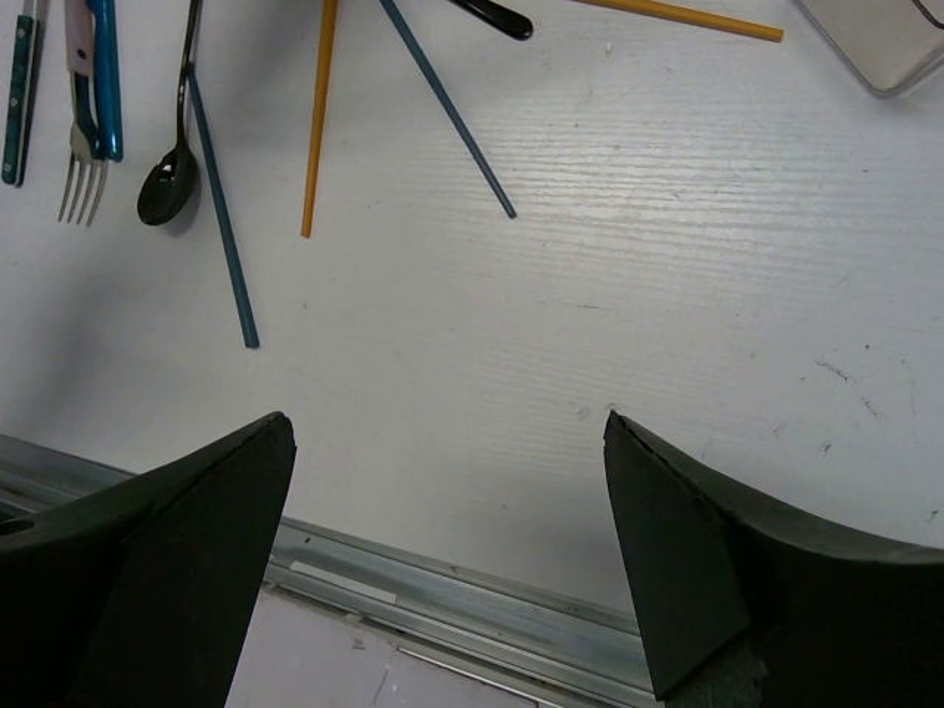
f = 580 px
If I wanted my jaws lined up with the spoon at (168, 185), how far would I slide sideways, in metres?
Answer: Left by 0.185 m.
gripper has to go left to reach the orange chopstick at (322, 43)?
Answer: Yep.
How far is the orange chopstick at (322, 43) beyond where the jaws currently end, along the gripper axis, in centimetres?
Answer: 27.2 cm.
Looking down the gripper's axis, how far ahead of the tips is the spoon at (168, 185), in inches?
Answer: 9.1 in.
